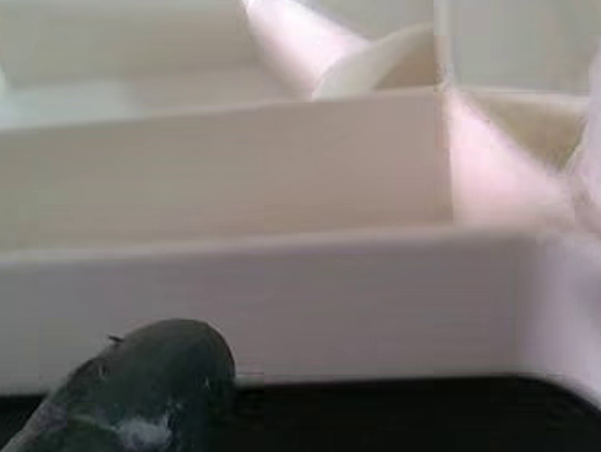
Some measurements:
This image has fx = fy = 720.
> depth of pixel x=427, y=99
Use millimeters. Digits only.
121
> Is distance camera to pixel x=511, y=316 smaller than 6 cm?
no
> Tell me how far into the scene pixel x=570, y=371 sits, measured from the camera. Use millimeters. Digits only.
116
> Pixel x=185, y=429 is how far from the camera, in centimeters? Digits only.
7.7
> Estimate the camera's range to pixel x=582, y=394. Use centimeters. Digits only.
12.0
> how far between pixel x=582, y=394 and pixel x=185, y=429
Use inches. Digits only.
3.0
